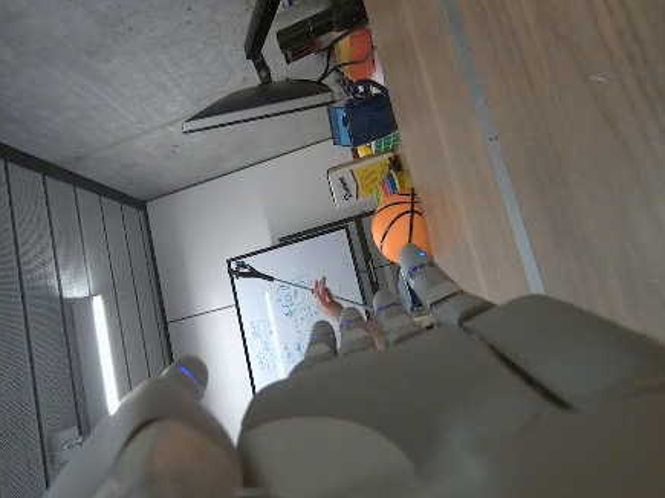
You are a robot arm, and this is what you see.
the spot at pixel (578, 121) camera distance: 19 cm
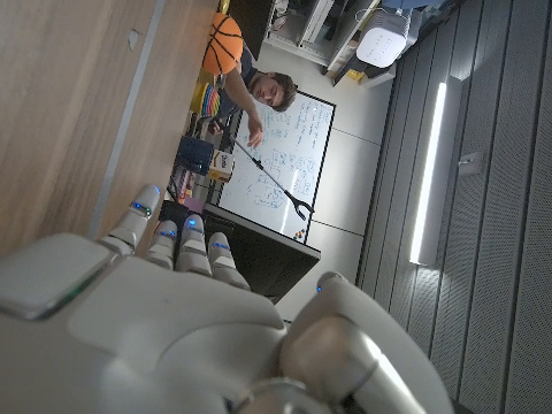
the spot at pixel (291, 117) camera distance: 224 cm
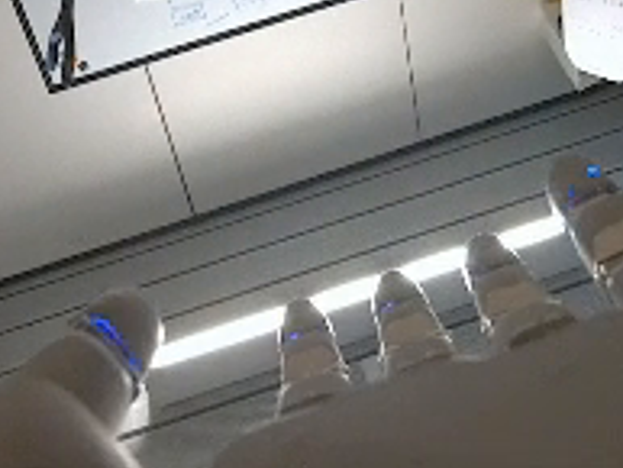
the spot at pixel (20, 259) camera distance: 257 cm
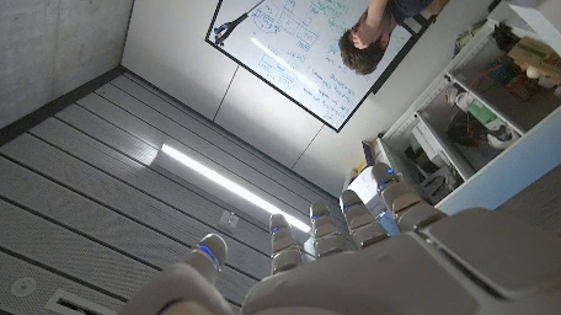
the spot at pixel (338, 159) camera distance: 271 cm
